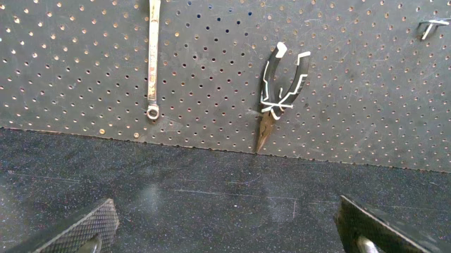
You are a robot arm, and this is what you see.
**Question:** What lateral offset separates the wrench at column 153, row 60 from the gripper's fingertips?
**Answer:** Left by 10.6 centimeters

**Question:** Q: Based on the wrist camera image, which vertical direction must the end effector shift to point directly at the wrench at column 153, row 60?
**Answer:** Up

